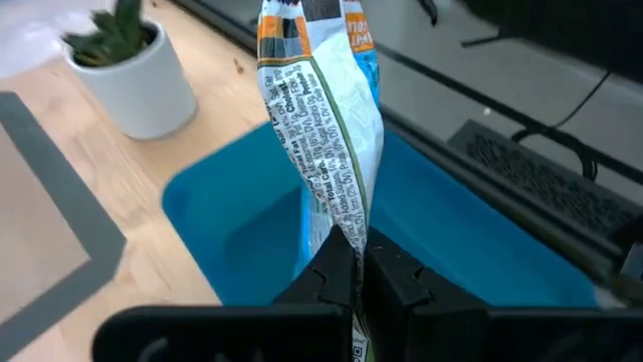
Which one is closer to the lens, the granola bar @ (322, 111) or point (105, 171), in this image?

The granola bar @ (322, 111)

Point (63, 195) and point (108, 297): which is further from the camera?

Point (63, 195)

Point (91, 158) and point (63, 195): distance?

4.0 cm

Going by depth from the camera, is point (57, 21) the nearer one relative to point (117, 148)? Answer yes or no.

No

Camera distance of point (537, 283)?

15.6 cm

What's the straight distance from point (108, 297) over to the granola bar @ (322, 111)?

20.5 cm

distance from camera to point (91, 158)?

28.1 cm

